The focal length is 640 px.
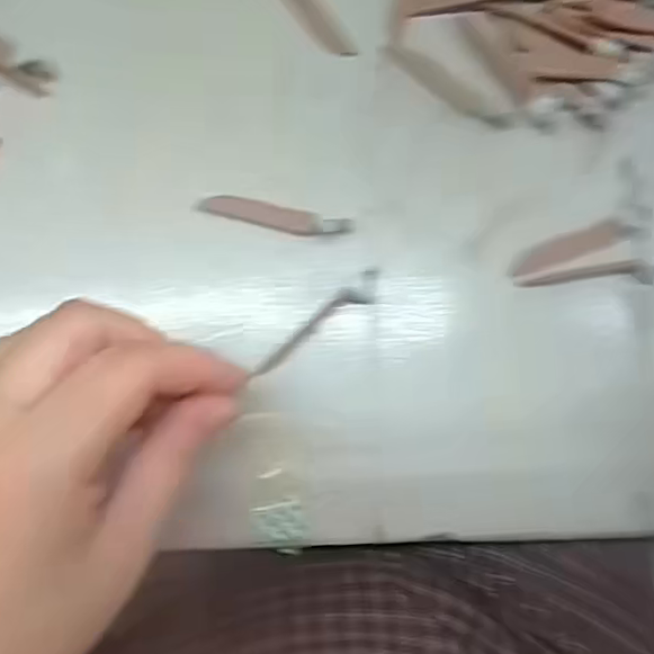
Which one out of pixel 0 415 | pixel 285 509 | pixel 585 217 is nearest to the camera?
pixel 0 415

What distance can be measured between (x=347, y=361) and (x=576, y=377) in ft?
0.30

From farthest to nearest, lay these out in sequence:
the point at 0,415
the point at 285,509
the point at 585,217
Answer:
the point at 585,217 > the point at 285,509 > the point at 0,415

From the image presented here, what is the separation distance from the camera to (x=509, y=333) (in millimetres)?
258

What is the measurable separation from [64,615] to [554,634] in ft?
0.98

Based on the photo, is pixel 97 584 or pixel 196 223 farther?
pixel 196 223

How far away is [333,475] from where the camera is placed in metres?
0.25

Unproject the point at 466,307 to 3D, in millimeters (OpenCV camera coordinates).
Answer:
(55, -8, 257)

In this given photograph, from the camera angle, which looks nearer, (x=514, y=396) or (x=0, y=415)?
(x=0, y=415)

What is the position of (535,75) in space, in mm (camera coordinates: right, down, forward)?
(84, -101, 265)

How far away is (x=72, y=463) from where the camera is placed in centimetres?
16.3

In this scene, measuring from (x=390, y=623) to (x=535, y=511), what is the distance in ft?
0.40

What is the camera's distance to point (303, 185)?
25.5 centimetres

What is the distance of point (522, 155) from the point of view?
10.48 inches

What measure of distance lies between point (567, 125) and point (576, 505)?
152mm

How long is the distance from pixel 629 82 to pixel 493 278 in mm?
94

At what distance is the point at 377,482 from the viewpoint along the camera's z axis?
9.74 inches

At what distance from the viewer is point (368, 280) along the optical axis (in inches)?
9.95

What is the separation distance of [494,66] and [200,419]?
184 millimetres

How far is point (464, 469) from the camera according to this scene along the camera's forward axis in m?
0.25

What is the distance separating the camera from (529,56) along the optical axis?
0.27 m

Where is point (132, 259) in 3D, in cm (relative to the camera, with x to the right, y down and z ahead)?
(-7.5, -2.6, 24.6)
